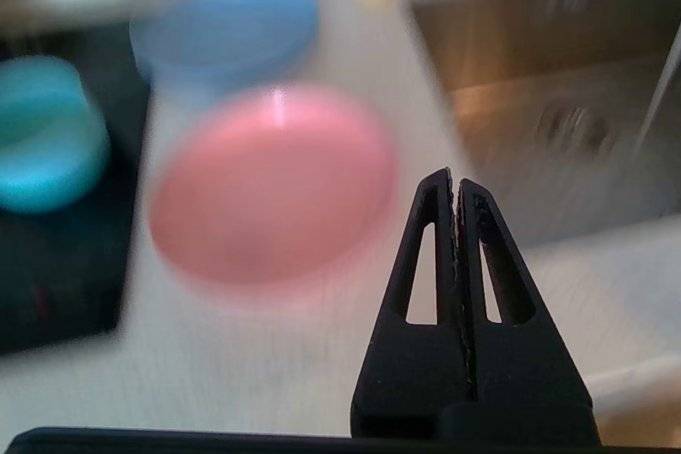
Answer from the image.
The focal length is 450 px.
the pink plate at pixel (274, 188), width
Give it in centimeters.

Close to 20.7 cm.

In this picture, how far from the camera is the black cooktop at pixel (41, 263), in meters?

It's roughly 0.360 m from the lens.

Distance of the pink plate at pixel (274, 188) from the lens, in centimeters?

Depth: 40.7 cm.

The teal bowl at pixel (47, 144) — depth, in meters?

Around 0.372 m.

